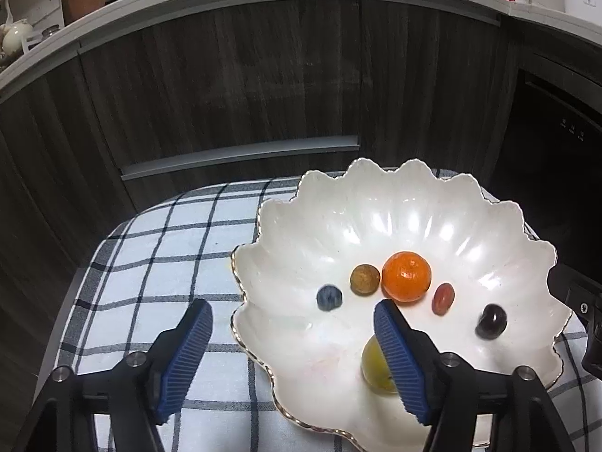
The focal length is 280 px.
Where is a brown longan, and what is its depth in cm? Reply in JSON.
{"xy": [364, 279], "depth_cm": 23.8}
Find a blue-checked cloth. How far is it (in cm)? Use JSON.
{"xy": [158, 249], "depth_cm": 31.5}
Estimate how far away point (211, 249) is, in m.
0.310
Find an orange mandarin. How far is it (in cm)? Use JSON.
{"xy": [406, 276], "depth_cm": 22.2}
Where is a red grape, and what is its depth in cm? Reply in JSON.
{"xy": [443, 298], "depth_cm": 21.9}
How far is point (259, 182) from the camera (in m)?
0.401
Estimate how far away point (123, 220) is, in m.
0.716
